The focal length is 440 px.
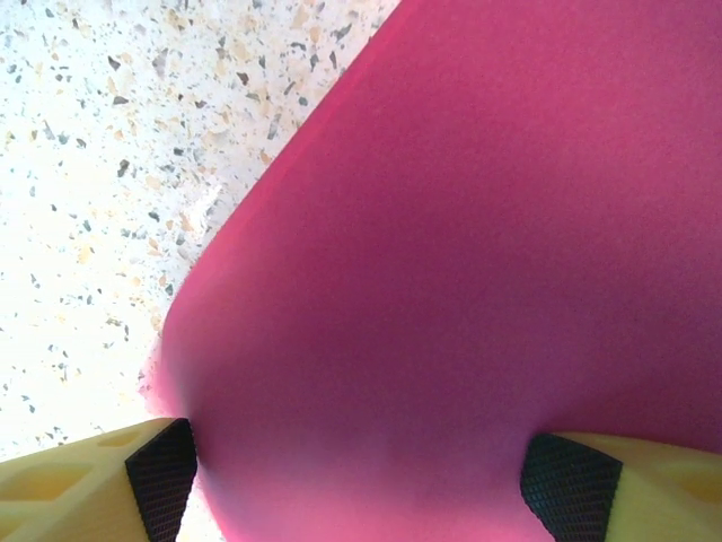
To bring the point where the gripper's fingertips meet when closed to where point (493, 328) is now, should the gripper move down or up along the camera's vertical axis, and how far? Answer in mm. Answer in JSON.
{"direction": "up", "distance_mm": 25}

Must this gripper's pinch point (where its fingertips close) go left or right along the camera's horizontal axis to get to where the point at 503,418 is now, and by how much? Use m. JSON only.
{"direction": "right", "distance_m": 0.026}

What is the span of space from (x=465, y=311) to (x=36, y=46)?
0.360 ft

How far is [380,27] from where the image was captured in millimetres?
79

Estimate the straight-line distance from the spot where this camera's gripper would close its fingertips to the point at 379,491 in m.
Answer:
0.012

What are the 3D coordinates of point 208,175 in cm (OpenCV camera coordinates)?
(-3.3, -2.1, 9.4)

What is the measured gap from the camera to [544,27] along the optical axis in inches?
2.83

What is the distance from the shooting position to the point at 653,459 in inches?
2.74

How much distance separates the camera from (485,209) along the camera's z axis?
79 mm

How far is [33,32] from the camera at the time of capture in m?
0.097

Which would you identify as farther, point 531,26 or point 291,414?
point 291,414

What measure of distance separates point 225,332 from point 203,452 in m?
0.029

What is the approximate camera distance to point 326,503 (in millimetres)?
96

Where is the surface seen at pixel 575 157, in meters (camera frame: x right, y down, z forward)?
(0.036, -0.020, 0.075)

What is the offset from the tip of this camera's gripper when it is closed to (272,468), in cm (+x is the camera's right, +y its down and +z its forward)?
(-2.1, 0.8, 0.4)

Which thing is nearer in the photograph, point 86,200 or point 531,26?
point 531,26

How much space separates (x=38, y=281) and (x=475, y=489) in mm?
116

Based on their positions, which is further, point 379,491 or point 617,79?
point 379,491

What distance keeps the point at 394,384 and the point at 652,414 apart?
0.156 feet

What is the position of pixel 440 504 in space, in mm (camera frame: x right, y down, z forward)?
(16, 48, 92)

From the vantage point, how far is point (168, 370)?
0.101m

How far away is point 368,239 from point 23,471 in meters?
0.068

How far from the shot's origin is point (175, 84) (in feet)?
0.300

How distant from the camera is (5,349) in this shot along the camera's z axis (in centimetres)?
12.0
